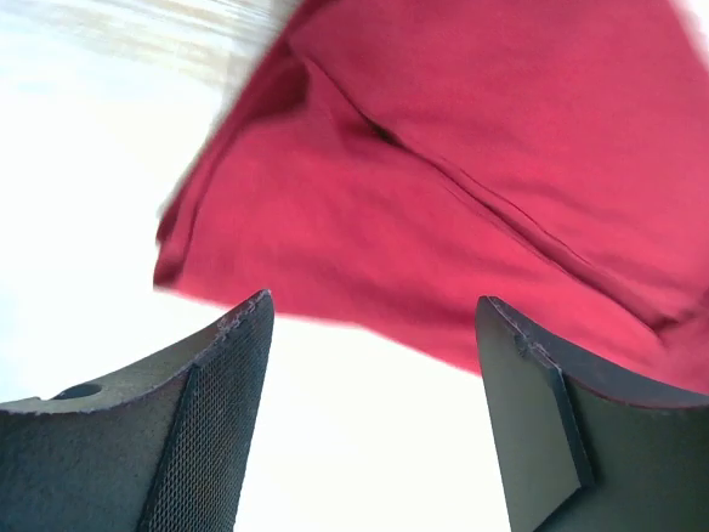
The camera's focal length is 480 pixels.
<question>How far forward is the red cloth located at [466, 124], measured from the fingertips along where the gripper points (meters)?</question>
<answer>Roughly 0.108 m.</answer>
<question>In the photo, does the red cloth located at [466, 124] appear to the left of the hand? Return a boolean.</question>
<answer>False</answer>
